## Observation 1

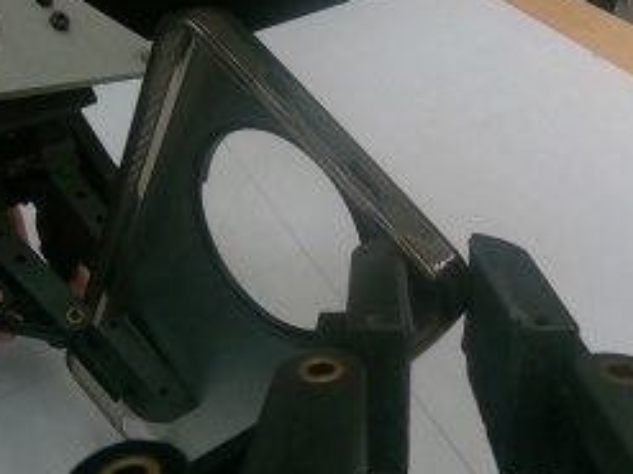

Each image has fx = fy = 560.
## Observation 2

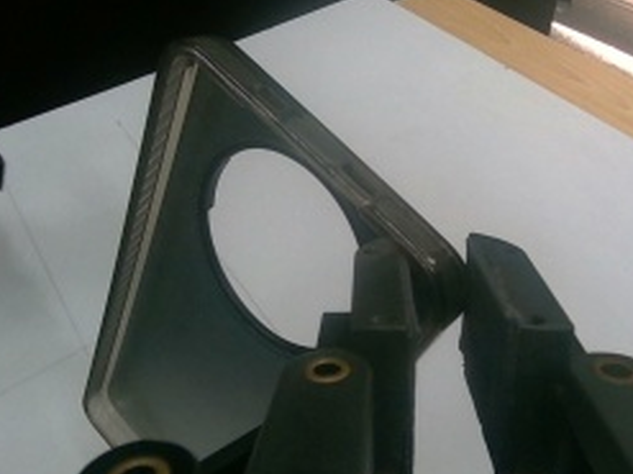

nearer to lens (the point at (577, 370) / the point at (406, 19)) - the point at (577, 370)
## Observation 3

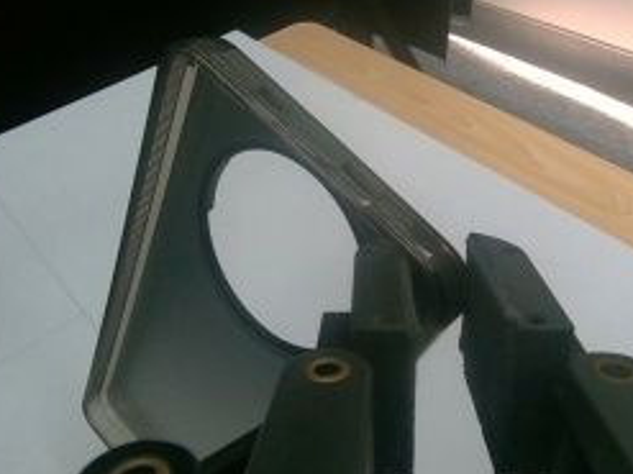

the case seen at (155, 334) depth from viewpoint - 0.177 m
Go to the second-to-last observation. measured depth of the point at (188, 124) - 0.129 m
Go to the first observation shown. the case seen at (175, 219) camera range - 0.145 m
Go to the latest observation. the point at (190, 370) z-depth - 0.175 m
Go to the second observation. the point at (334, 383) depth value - 0.068 m
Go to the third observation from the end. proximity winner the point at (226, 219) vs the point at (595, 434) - the point at (595, 434)
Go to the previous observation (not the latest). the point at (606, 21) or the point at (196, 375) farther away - the point at (606, 21)
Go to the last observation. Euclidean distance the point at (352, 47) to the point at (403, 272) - 0.595 m
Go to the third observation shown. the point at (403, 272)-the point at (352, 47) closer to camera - the point at (403, 272)
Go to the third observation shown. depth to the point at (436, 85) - 0.573 m
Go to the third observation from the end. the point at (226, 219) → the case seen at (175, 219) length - 0.215 m
